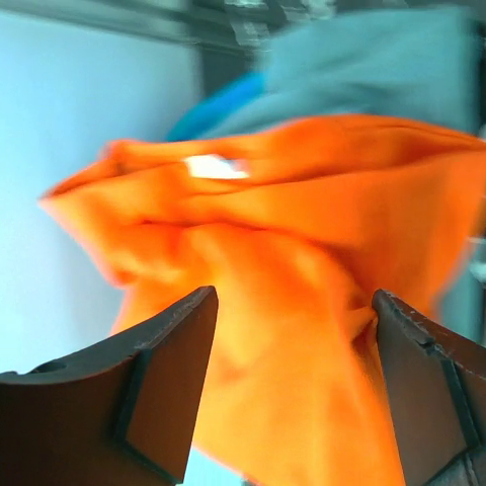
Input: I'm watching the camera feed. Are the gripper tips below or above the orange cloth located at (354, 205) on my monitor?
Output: Below.
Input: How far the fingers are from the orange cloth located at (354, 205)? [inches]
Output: Approximately 2.2 inches.
